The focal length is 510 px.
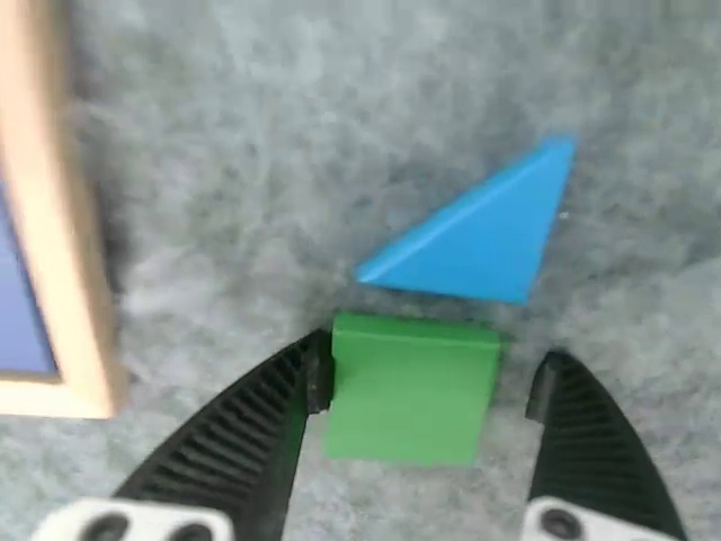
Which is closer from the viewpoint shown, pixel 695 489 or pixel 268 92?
pixel 268 92

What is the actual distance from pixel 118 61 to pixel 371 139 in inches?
1.85

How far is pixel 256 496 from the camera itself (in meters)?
0.080

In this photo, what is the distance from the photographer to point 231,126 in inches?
3.77

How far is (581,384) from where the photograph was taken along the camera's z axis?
10.2 cm

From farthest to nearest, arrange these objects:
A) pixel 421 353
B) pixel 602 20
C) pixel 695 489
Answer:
pixel 695 489
pixel 421 353
pixel 602 20

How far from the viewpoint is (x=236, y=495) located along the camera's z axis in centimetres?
8.0

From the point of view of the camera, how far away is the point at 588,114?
0.306ft

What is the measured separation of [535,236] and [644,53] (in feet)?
0.119

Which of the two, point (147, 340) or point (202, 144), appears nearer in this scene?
point (202, 144)

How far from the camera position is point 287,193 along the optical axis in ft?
0.333

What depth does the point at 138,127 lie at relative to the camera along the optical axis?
0.096 m

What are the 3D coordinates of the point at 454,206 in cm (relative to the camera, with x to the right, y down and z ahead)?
(1.6, -1.2, 9.6)

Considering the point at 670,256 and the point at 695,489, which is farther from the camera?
the point at 695,489

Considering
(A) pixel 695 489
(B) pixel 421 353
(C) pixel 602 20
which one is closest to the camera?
(C) pixel 602 20

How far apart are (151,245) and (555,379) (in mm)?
89

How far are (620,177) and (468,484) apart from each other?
0.086 metres

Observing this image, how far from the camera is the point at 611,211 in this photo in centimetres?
10.1

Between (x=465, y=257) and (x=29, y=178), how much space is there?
81 millimetres

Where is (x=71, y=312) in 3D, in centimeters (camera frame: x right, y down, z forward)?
(-6.1, 0.9, 10.4)

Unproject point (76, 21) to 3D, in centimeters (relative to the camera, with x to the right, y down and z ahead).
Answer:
(-5.2, -4.3, 8.8)

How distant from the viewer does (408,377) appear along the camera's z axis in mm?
112
